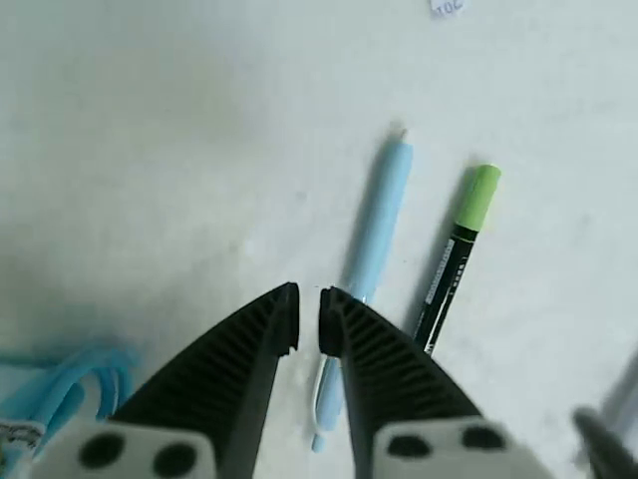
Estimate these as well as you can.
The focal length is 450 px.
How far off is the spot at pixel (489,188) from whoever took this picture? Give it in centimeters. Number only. 18.6
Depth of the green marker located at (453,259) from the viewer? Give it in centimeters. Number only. 19.6
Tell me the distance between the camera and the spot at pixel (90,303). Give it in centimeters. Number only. 21.4
